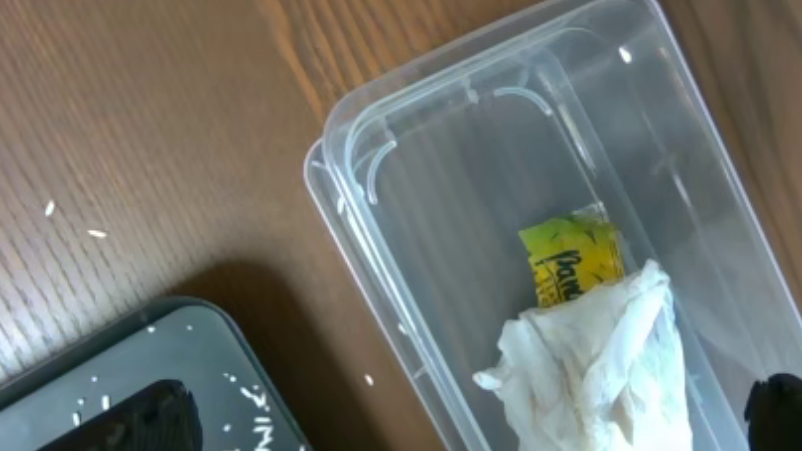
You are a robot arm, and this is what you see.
(1) Compared with the spot now at the image centre, does the snack wrapper slip out of the picture earlier or later when the camera turns right?
Solution: later
(2) Which thirds line could the snack wrapper reach without crossing the centre of the frame: right or left?
Solution: right
